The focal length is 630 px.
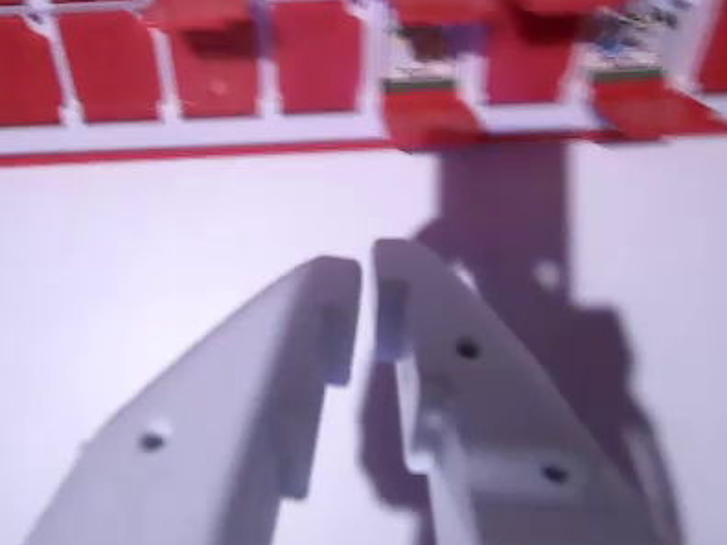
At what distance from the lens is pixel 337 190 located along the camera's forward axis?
21.9cm

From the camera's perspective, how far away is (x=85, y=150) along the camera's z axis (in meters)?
0.205

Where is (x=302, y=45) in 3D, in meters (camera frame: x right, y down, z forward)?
(-0.018, -0.070, 0.188)

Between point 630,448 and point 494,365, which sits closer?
point 494,365

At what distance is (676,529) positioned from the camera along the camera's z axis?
217 mm

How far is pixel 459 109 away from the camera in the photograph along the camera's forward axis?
20.6 centimetres

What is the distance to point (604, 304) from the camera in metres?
0.221

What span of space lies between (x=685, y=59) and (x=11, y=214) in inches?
8.93

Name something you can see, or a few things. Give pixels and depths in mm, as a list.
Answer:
- red flap board (129, 142): 204 mm

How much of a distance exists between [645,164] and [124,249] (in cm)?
18.0

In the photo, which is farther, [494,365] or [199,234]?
[199,234]

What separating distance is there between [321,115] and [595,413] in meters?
0.129

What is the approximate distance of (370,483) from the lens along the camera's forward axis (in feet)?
0.691

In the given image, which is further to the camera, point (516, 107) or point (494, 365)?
point (516, 107)

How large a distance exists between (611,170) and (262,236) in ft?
0.397

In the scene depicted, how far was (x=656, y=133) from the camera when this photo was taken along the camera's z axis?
0.691 ft

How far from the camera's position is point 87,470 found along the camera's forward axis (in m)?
0.061

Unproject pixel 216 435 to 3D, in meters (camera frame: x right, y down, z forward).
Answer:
(-0.015, 0.016, 0.065)
